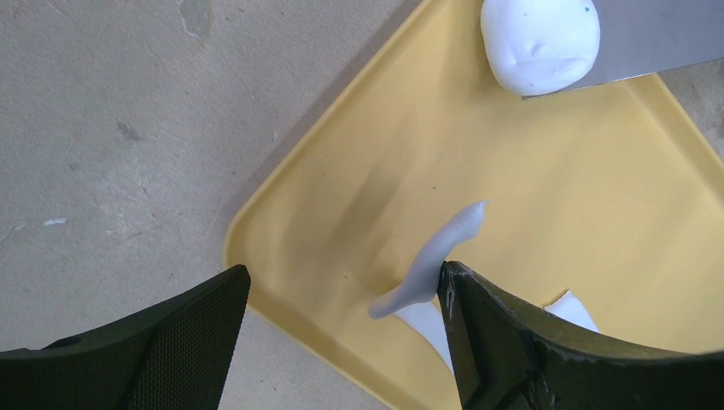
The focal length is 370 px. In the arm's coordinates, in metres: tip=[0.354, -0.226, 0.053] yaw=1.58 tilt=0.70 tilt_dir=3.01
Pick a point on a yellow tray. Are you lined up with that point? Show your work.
Yellow tray: pixel (592, 164)
Spot straight below the gripper: (342, 243)
Gap right in the image: about 0.138 m
Gap up in the image: about 0.041 m
Image right, in the arm's axes = (cos(yaw), sin(yaw)) = (cos(1.58), sin(1.58)) = (-0.009, 1.000)
Image up, in the arm's axes = (-sin(yaw), cos(yaw)) = (-1.000, -0.009)
Move = gap right * image right + gap up * image up = 0.138 * (-0.009, 1.000) + 0.041 * (-1.000, -0.009) = (-0.042, 0.138) m
Goal = tip + move = (0.354, -0.226) + (-0.042, 0.138) = (0.312, -0.088) m
Distance to move = sqrt((-0.042)^2 + 0.138^2) = 0.144 m
Lined up (within 0.02 m)? 0.144 >= 0.02, so no
